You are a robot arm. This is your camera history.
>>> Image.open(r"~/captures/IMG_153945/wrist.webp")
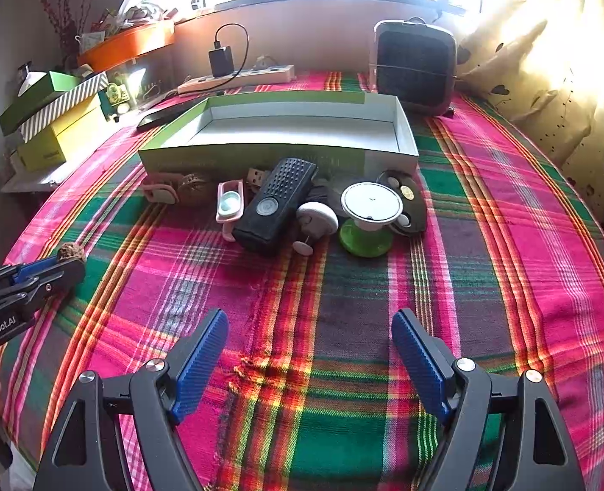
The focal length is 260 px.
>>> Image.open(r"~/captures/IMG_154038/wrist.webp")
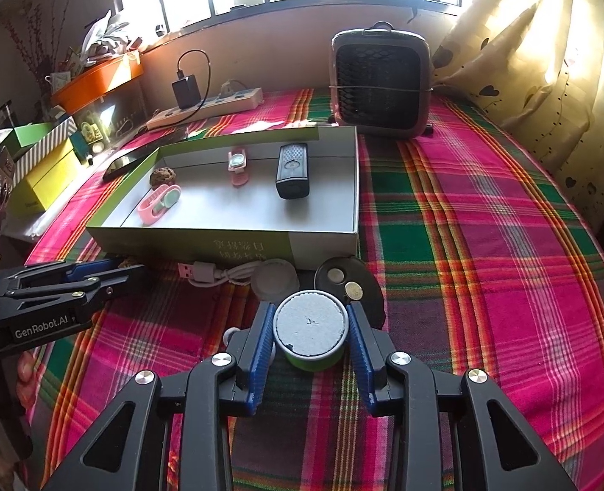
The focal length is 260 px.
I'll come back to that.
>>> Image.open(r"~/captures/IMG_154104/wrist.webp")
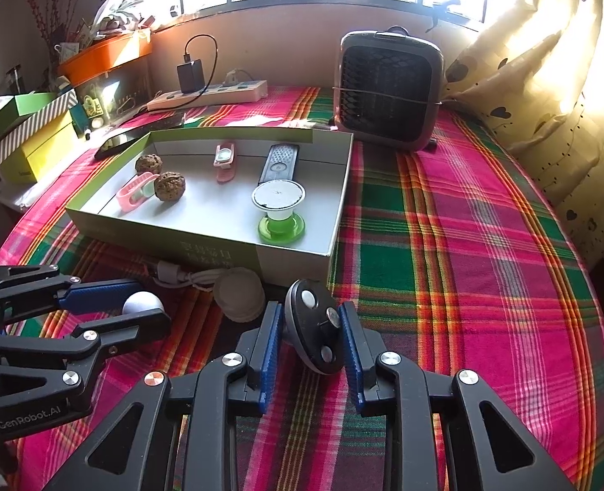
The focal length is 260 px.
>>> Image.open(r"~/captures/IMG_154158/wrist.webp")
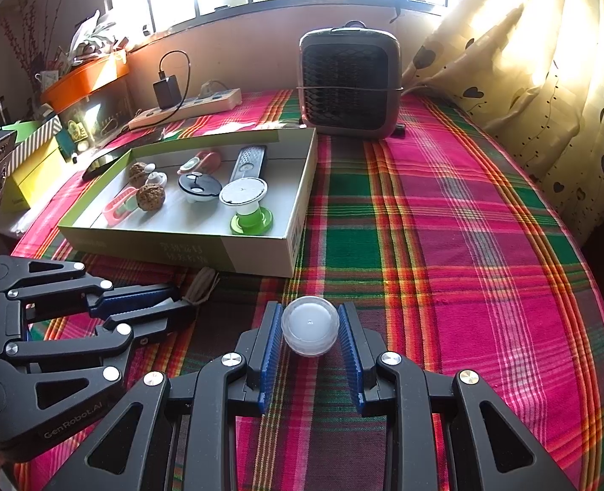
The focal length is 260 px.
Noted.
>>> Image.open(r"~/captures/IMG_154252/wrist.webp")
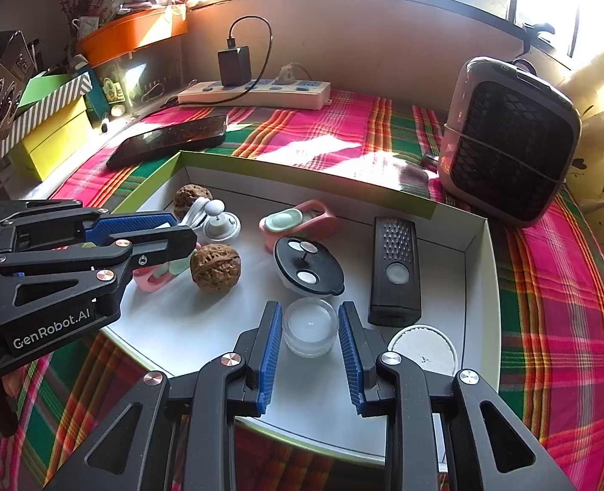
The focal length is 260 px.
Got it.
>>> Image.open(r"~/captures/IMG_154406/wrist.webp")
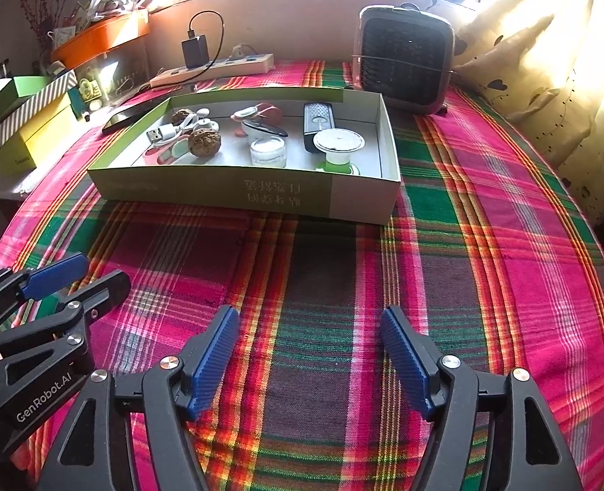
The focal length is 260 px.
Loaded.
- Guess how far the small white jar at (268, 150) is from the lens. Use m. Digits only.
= 0.179
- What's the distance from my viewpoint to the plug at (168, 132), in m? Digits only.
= 0.193
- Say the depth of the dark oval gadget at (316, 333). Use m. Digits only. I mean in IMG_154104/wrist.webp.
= 0.106
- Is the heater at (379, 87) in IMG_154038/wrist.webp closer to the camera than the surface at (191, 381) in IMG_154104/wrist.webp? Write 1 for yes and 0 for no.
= 0
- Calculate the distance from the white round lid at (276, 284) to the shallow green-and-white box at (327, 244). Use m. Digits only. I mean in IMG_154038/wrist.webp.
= 0.036
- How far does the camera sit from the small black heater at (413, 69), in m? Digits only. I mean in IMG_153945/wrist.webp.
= 0.253
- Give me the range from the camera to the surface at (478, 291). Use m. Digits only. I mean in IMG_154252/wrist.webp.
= 0.125
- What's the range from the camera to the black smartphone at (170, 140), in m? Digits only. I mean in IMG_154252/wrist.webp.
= 0.261
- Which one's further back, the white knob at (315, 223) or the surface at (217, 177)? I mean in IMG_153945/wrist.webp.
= surface at (217, 177)
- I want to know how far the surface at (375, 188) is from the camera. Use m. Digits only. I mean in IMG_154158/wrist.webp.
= 0.218
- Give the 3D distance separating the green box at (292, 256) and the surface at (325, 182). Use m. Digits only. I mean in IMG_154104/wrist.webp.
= 0.112
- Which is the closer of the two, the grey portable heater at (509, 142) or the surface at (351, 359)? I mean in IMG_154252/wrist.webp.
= surface at (351, 359)
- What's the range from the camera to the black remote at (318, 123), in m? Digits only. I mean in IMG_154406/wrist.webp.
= 0.196
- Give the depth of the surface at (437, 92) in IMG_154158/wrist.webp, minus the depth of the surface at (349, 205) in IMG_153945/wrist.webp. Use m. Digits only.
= 0.267
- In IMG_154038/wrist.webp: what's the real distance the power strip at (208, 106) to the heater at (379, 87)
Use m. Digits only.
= 0.335
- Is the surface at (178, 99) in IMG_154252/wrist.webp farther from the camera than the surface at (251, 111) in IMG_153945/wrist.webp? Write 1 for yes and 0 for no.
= 1
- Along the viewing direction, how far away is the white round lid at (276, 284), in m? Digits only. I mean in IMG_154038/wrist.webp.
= 0.144
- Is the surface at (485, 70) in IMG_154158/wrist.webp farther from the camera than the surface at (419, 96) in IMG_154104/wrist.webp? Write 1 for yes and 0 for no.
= 1
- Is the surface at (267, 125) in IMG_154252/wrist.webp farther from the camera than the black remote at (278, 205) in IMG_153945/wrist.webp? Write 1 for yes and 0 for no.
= 1
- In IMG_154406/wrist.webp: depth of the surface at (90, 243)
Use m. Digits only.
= 0.158
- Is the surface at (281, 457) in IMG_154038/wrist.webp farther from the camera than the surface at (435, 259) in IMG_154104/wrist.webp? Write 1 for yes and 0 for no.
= 0
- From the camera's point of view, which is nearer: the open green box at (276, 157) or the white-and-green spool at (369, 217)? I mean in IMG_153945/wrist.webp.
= white-and-green spool
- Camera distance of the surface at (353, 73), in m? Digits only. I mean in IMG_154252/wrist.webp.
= 0.392
